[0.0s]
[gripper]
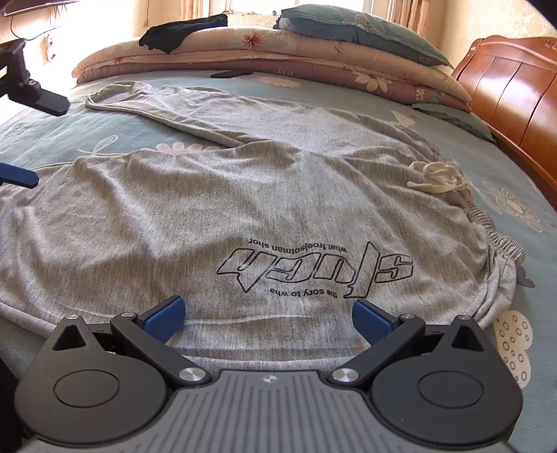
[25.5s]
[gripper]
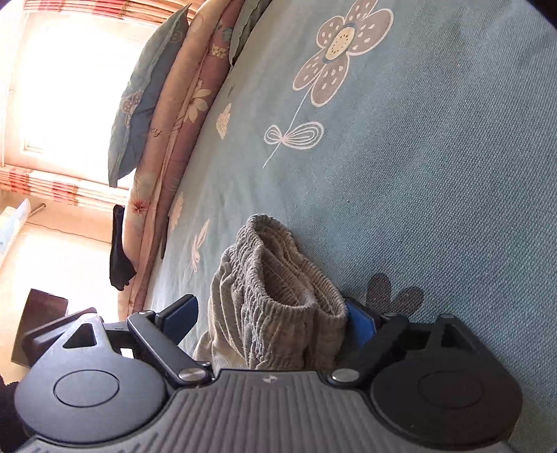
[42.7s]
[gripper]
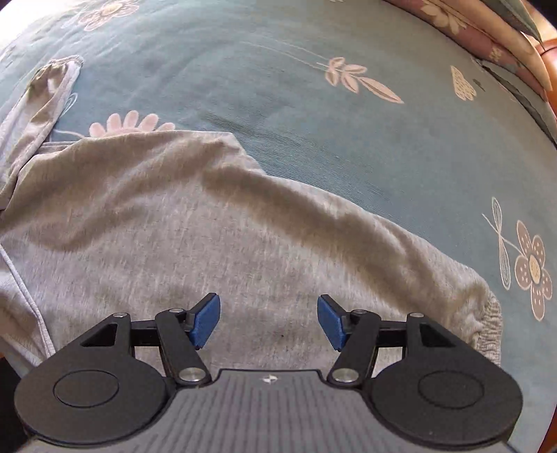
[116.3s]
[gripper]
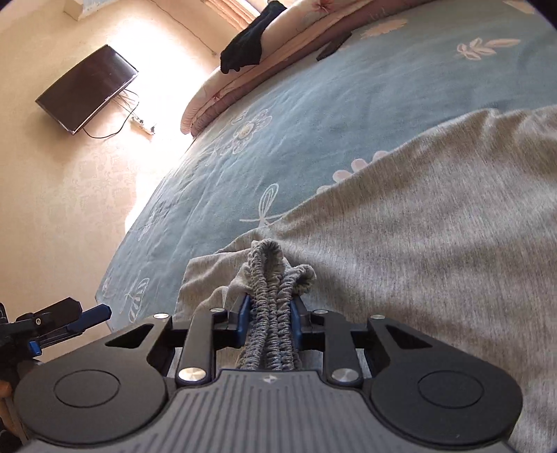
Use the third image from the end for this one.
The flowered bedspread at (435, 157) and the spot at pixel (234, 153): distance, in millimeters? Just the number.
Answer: 335
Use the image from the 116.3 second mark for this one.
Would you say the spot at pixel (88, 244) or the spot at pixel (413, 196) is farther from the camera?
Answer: spot at pixel (88, 244)
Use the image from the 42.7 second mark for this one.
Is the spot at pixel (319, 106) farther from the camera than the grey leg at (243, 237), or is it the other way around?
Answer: spot at pixel (319, 106)
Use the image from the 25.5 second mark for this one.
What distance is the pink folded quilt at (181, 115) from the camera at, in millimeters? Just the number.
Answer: 793
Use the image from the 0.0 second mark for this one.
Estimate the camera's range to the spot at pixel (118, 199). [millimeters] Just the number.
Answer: 209
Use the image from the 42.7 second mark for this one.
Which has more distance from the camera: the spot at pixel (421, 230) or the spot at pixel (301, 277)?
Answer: spot at pixel (421, 230)
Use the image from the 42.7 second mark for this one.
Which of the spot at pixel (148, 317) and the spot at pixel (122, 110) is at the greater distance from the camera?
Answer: spot at pixel (122, 110)
